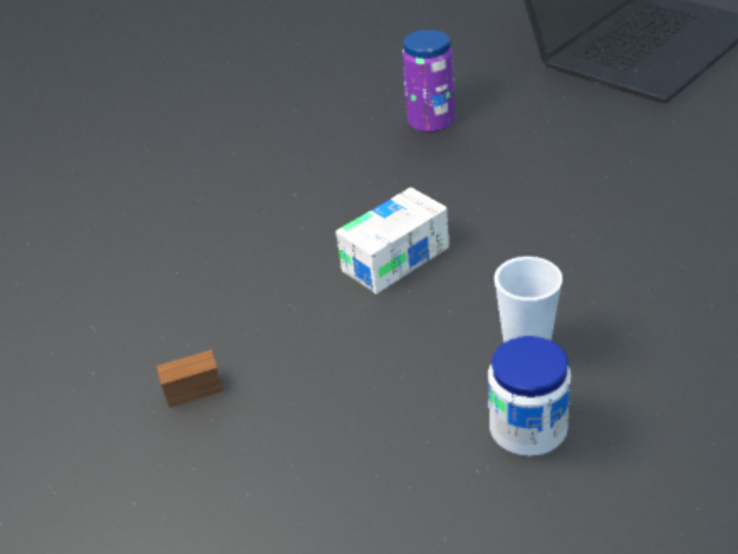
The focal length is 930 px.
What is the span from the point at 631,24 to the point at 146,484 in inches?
48.05

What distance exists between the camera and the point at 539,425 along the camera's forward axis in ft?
3.081

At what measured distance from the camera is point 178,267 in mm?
1287

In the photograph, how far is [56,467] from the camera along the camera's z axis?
1.033 metres

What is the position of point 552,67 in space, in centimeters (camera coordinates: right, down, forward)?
(32.3, -36.7, 162.0)

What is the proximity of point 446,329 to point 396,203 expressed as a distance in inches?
7.84

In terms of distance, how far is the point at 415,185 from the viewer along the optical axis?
1.386 metres

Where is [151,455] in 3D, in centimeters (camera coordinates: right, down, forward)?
(-23.7, 19.6, 103.2)

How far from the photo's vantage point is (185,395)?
108.2cm

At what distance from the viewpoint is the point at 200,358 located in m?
1.087

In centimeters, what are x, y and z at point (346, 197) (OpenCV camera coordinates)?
(-3.3, -11.8, 138.0)

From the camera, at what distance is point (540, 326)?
3.386ft

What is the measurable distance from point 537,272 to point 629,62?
27.37 inches

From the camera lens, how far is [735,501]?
90.5 cm

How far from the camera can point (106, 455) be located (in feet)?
3.408
